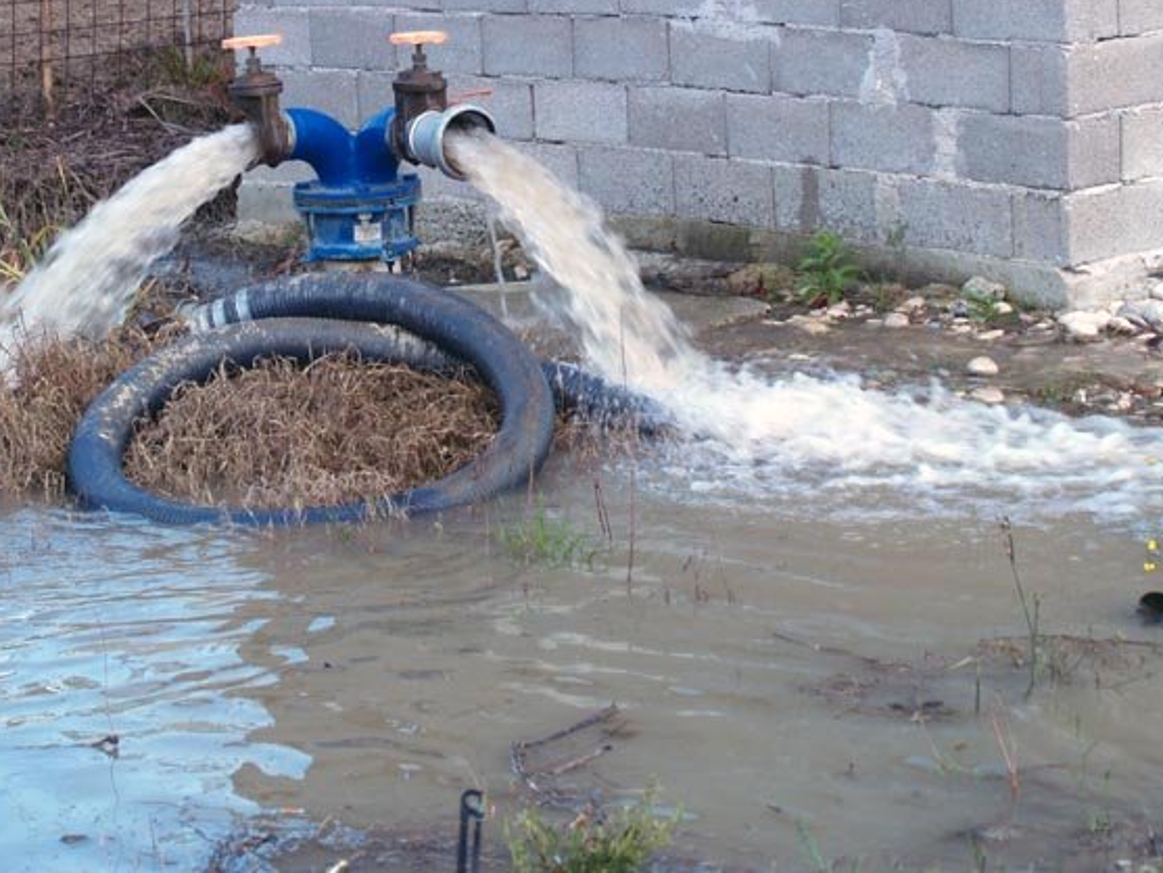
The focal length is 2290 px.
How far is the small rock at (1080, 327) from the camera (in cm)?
709.8
